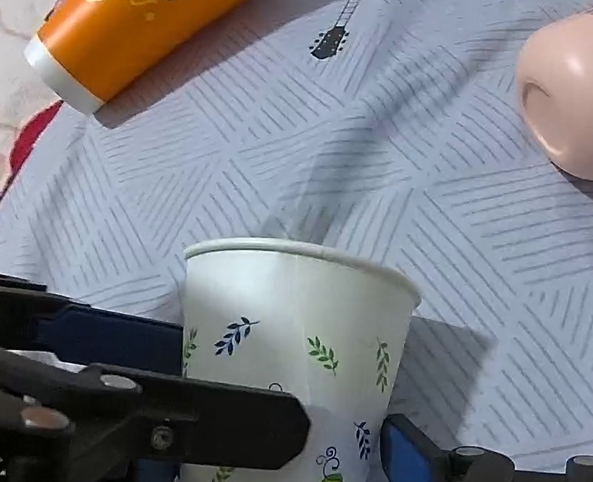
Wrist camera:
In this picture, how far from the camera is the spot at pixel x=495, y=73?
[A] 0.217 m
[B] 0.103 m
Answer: [A]
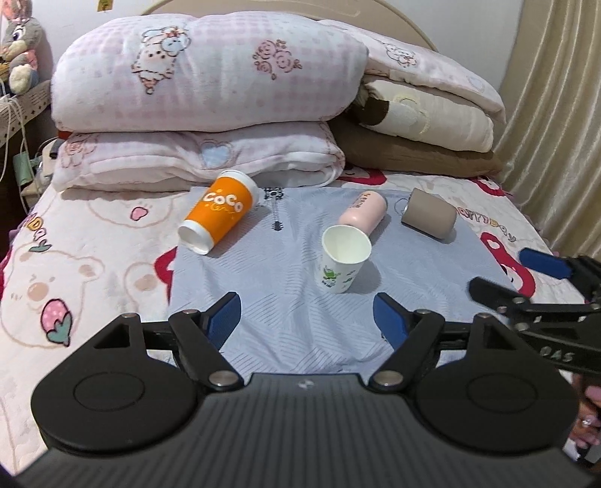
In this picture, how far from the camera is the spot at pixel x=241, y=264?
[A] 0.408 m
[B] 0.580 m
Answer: [A]
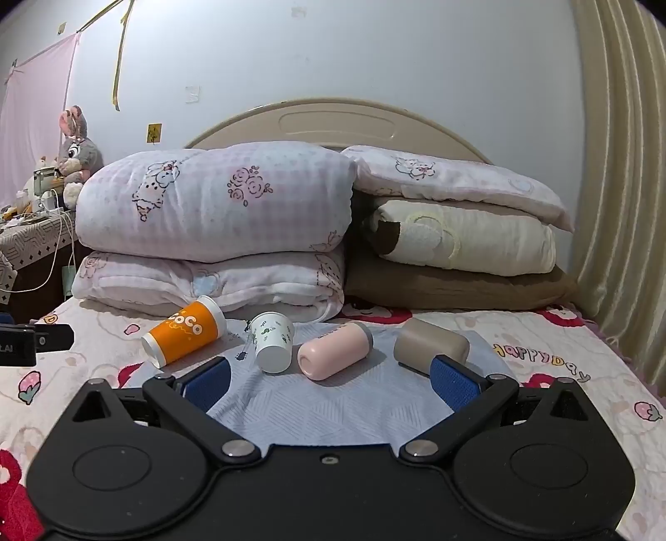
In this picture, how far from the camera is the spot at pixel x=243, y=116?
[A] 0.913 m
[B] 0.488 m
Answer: [A]
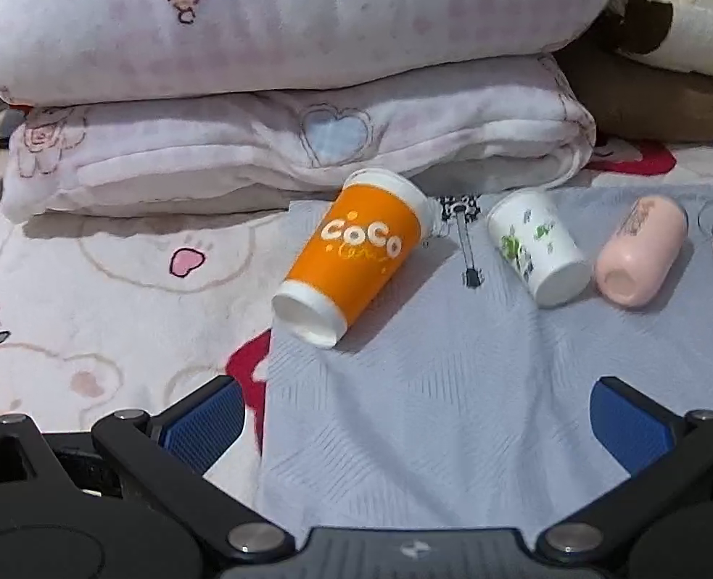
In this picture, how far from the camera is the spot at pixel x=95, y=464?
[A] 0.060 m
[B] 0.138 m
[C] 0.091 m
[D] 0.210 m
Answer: [C]
